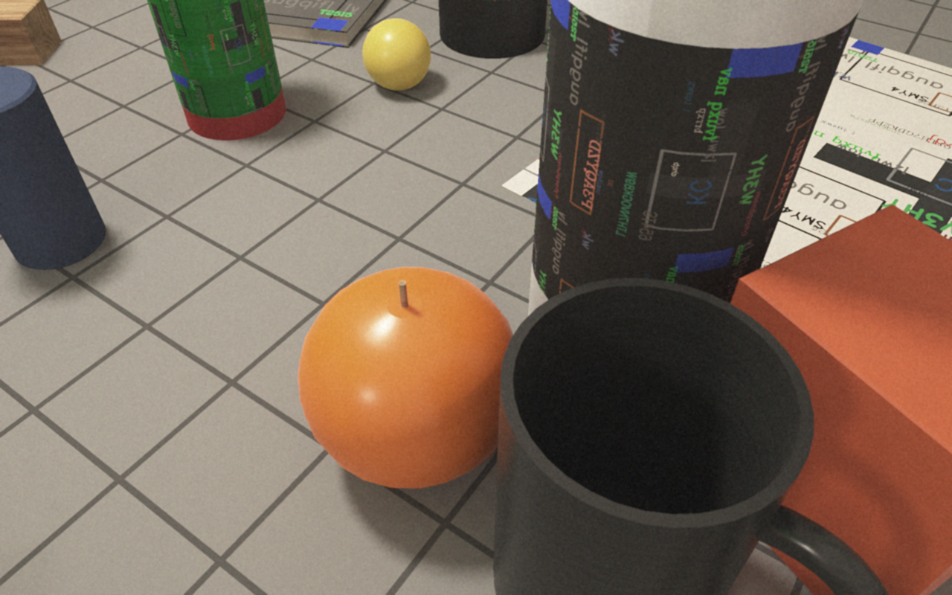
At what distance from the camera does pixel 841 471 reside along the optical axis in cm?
20.9

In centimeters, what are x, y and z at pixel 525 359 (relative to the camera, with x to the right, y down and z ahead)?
(1.3, 1.6, 19.1)

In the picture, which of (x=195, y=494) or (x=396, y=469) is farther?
(x=195, y=494)

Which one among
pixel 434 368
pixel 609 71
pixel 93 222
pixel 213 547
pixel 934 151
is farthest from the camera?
pixel 934 151

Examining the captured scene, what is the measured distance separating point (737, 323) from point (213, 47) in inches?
12.65

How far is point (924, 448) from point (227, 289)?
0.28 m

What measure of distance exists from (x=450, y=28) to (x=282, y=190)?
7.23 inches

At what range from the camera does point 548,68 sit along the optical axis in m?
0.23

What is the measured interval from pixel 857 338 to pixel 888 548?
6.0 centimetres

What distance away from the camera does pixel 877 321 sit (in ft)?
0.67

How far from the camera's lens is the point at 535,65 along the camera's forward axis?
19.36 inches

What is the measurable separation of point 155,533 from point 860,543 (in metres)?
0.23

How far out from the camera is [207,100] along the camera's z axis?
0.41 m

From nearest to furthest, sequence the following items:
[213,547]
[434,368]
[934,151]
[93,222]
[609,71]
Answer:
[609,71], [434,368], [213,547], [93,222], [934,151]

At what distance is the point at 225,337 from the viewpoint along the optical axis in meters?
0.32

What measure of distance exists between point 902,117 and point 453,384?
1.225ft

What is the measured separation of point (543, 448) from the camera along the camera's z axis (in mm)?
241

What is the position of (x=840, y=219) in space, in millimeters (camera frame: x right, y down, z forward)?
(190, -41, 378)

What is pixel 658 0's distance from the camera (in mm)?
181

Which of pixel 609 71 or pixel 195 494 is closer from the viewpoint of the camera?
pixel 609 71

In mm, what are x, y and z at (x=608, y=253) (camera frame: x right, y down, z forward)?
(44, -15, 242)

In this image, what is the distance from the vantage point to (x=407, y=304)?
0.766ft
